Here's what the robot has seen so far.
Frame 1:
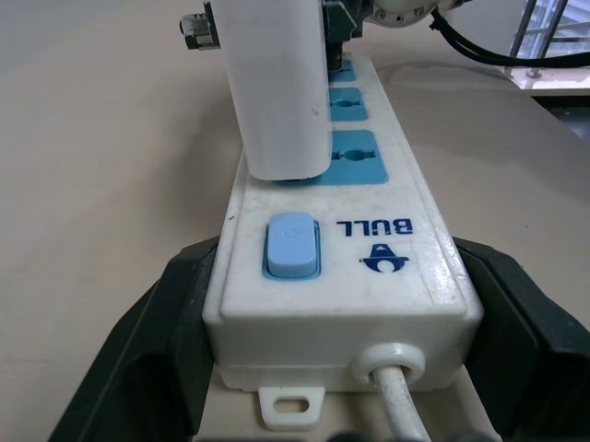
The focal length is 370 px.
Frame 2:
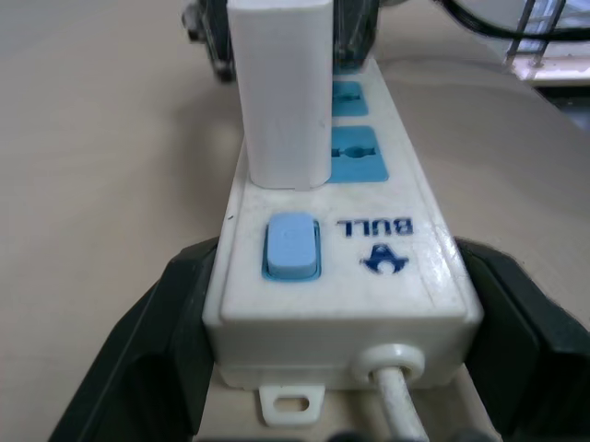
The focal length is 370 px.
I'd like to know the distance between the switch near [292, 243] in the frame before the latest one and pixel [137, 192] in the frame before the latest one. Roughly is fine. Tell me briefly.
It's about 107 millimetres.

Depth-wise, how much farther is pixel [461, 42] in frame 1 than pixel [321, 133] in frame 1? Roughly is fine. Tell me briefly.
Roughly 168 millimetres farther from the camera.

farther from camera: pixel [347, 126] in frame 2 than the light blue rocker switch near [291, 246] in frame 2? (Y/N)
Y

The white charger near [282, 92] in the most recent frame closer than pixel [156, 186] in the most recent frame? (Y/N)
Y

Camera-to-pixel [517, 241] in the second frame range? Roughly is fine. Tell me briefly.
It's roughly 134 millimetres from the lens.

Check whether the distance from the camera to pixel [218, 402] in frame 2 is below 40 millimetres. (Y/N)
N

